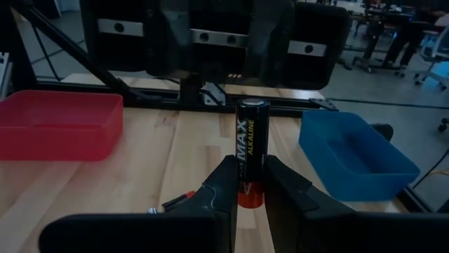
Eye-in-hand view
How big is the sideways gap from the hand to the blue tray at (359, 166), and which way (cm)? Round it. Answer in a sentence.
To line the gripper up with the blue tray at (359, 166), it needs to move 24 cm right.
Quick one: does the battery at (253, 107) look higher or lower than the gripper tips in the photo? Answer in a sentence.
In the photo, the battery at (253, 107) appears higher than the gripper tips.
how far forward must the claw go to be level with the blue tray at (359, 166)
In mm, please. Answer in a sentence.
For the fingertips to be even with the blue tray at (359, 166), the arm must advance 283 mm.
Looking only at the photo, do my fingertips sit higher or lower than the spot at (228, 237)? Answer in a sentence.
The fingertips are higher in the photo.
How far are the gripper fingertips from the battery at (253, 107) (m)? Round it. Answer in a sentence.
The distance separating the battery at (253, 107) from the fingertips is 0.03 m.
